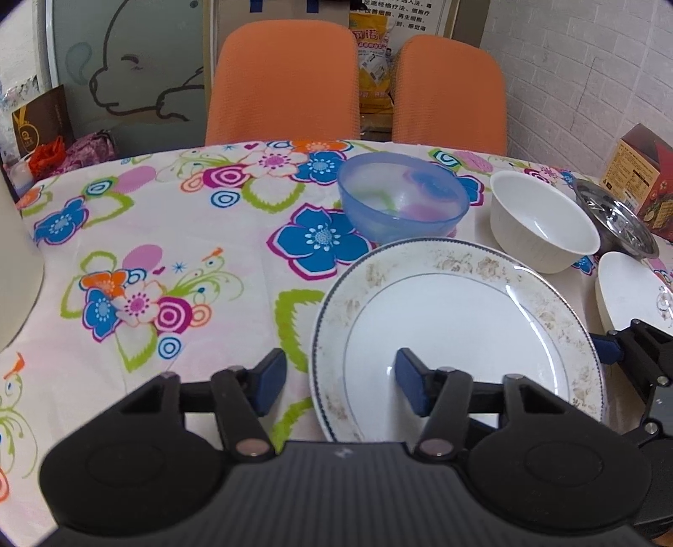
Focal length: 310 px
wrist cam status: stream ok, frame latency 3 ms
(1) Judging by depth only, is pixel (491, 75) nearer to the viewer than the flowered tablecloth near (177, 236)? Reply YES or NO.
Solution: NO
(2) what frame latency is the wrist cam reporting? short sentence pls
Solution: The wrist cam reports a frame latency of 3 ms.
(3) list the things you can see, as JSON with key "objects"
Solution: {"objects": ["white plate with patterned rim", "translucent blue bowl", "white bowl", "metal bowl", "white dish at right edge", "floral tablecloth", "two orange chairs", "yellow packet", "box at right", "black gripper", "second black gripper at right"]}
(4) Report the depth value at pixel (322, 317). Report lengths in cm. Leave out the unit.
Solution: 15.4
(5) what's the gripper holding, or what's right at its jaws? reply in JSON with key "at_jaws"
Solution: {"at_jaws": "white plate with a patterned rim"}
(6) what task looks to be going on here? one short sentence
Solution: It looks like tableware is being handled at a table, with a plate being picked up or moved.
